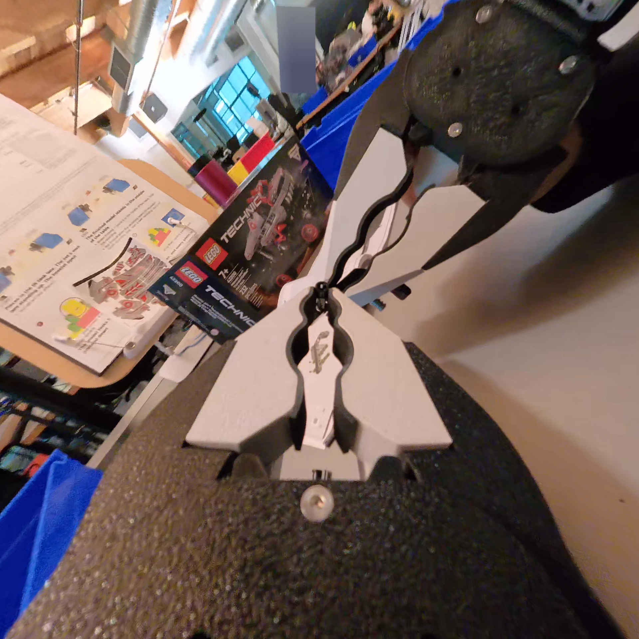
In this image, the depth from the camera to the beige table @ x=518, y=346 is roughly 0.163 m.
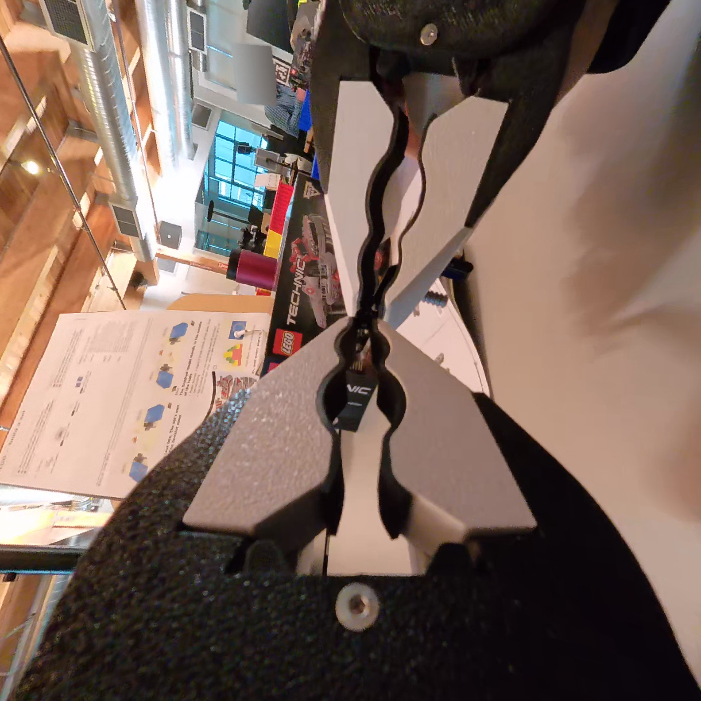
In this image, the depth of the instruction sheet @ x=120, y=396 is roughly 0.543 m.
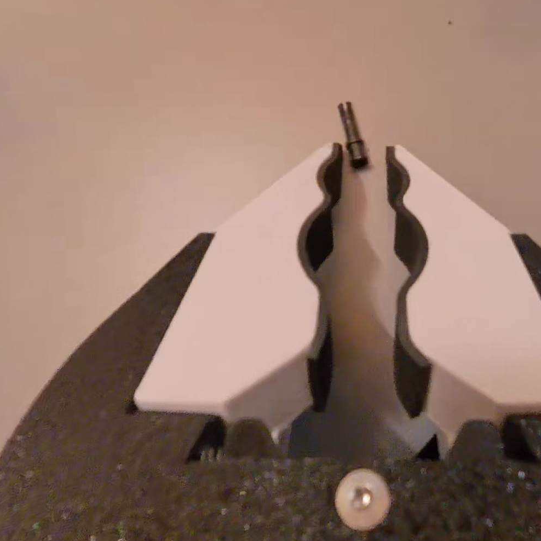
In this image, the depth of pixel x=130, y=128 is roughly 0.164 m.
